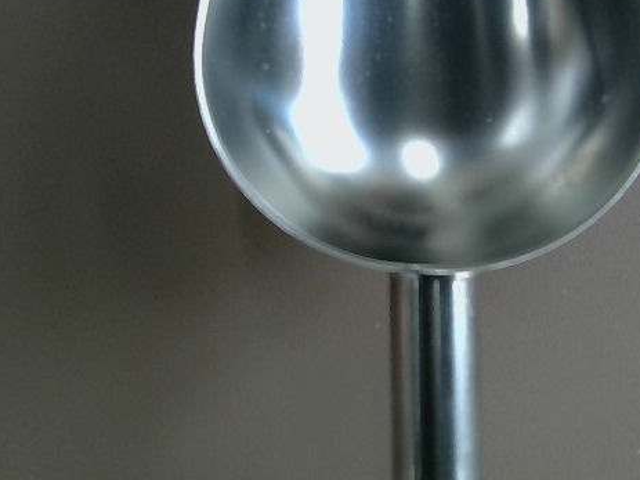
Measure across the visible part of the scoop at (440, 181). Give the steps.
Actual span: about 7.7 cm
Edges: (234, 181), (632, 181)
Apparent span = 632 - 234 = 398 px
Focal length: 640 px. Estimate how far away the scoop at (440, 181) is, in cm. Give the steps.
Distance from the camera = focal length * actual span / apparent span = 640 * 7.7 / 398 = 12.4 cm
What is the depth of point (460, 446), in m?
0.105
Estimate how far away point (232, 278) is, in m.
0.196
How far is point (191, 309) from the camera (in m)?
0.196
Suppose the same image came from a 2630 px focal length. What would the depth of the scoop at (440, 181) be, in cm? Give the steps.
Distance from the camera = focal length * actual span / apparent span = 2630 * 7.7 / 398 = 50.9 cm
